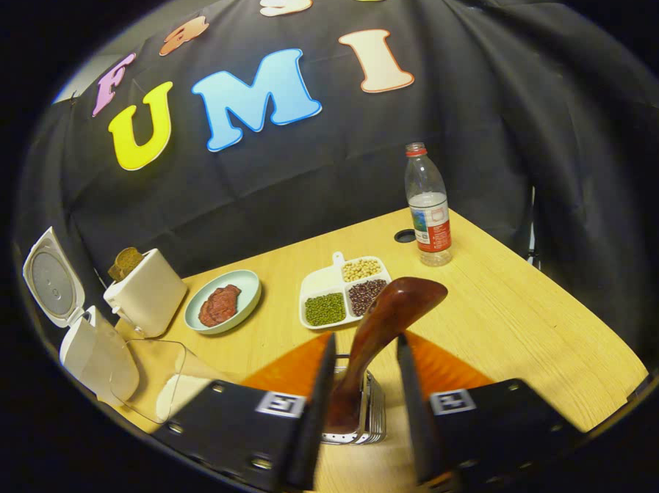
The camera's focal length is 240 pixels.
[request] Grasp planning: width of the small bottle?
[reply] Something like 0.05 metres.
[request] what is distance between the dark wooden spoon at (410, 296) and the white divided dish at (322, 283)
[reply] approx 0.32 metres
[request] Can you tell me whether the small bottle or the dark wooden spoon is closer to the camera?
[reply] the dark wooden spoon
